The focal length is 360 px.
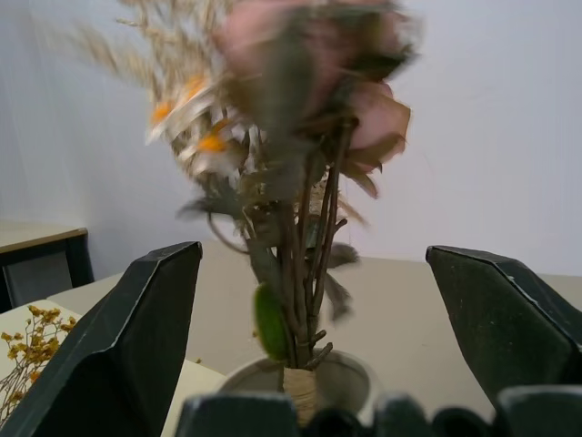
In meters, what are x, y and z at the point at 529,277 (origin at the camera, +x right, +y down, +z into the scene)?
(0.049, 0.012, 0.071)

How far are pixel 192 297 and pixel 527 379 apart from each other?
0.245 feet

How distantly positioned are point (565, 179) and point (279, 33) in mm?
555

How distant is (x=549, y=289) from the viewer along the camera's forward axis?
2.69 inches

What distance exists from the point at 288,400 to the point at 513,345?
0.046 metres

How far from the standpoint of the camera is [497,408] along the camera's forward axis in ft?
0.164

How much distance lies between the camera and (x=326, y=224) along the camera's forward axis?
0.160 metres

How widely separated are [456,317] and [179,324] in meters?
0.067

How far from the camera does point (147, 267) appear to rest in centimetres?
7.5

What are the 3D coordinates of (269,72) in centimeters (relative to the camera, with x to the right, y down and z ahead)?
(-0.4, -3.6, 8.8)

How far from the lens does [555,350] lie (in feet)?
0.196

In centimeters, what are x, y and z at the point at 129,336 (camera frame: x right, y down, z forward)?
(-2.6, 2.0, 6.0)

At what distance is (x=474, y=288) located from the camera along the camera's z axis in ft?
0.265

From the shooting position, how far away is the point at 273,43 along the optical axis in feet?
0.276

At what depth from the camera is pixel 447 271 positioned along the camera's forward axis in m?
0.093

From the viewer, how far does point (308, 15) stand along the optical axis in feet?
0.272
